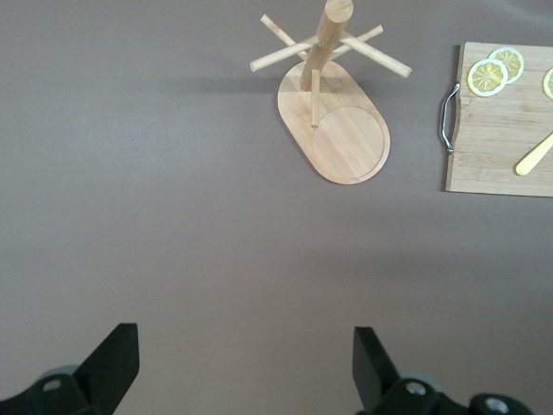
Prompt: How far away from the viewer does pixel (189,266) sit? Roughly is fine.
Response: Estimated at 25 inches.

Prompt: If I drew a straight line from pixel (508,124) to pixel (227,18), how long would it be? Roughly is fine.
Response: roughly 19 inches

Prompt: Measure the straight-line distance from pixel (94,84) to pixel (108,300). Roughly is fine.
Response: 14 inches or so.

